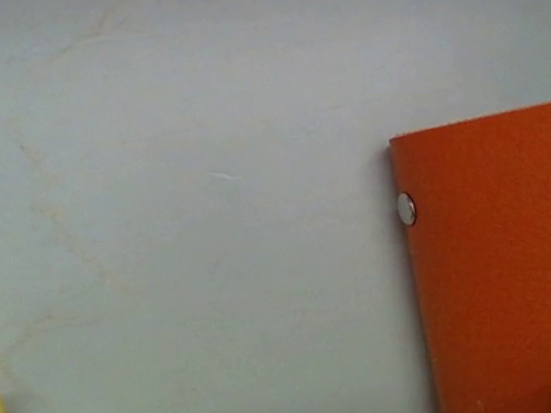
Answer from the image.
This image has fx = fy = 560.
Query: Give an estimate of the distance between the surface at [296, 283] and the surface at [457, 175]. Roughly is fine.
Result: 4 cm
Query: Estimate the distance from the camera to the surface at [457, 175]. Roughly is fine.
Result: 10 cm
Query: Is the separation between the surface at [13, 57] and the camera under 4 cm? Yes or no?
Result: no
Query: What is the distance between the camera and the surface at [57, 212]? Roughly is fine.
Result: 10 cm
Query: distance the surface at [472, 294] and the surface at [462, 165]
Roughly is fine.
Result: 2 cm
Query: How far is it from the surface at [357, 339] over to the surface at [13, 57]? Roughly is fine.
Result: 9 cm
